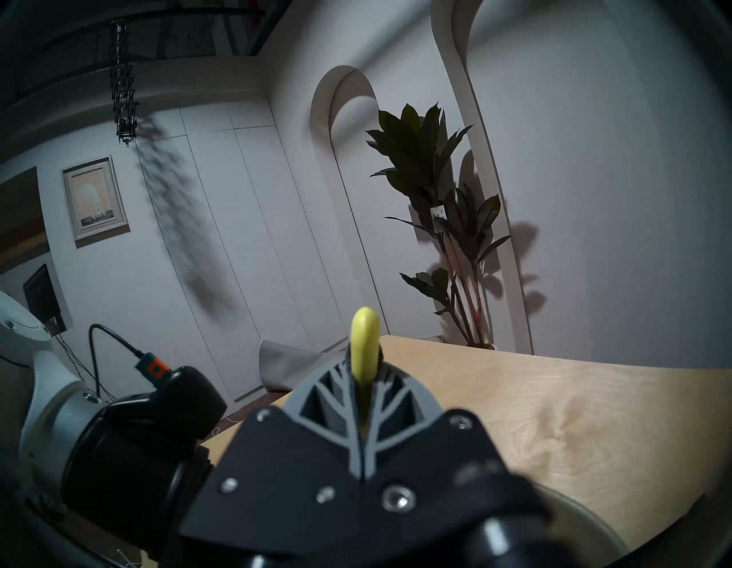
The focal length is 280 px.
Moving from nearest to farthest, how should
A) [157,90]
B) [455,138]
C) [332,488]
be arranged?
[332,488] < [455,138] < [157,90]

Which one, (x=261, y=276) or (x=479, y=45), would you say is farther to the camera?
(x=261, y=276)

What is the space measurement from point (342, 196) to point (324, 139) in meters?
0.491

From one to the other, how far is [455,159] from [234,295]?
1867 mm

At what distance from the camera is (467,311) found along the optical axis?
5.198 feet

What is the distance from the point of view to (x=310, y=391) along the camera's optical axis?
0.295 ft

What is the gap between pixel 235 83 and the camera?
7.274ft

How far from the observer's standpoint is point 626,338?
1.134 m

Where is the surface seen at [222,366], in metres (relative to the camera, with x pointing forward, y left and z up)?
(2.112, 1.106, -0.662)

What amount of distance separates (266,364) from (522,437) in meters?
2.227

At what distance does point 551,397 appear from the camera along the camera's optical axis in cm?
32.9

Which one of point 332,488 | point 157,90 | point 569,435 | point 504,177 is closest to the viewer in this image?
point 332,488

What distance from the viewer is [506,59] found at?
114.2cm

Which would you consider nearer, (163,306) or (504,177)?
(504,177)

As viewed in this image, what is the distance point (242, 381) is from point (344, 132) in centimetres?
217.3

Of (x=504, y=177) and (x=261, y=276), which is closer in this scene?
(x=504, y=177)

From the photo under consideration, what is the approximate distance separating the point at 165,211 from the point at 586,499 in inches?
98.96

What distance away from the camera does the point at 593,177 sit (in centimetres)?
106.7

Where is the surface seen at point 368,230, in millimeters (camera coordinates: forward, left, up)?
(2315, -51, 434)

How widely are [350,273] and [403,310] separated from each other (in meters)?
0.554

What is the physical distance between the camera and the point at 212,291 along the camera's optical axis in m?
2.103

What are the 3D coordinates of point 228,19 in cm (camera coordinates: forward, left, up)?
(279.4, 167.7, 331.1)

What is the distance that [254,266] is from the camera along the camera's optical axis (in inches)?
90.52
